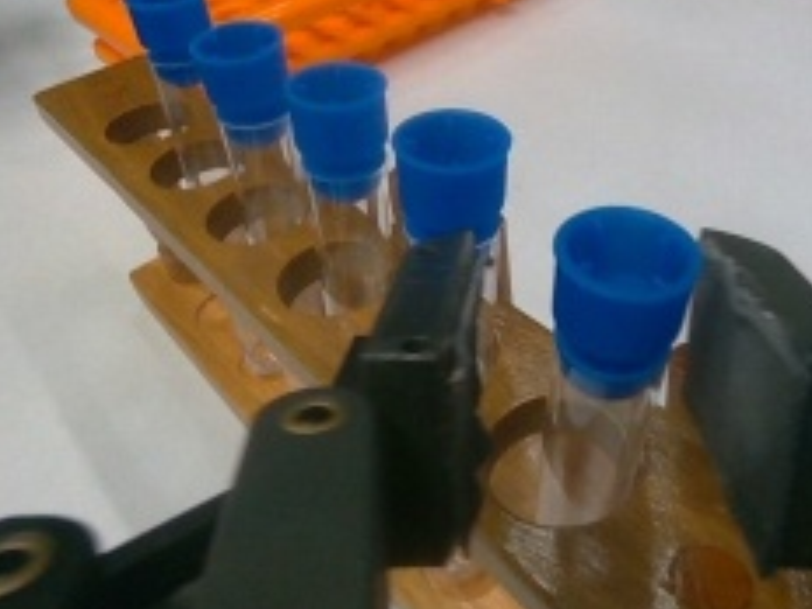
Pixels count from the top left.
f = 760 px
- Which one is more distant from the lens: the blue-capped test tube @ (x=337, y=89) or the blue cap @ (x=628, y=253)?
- The blue-capped test tube
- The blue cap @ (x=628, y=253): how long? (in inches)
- 0.8in
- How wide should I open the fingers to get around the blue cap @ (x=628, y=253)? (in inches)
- 0.5in
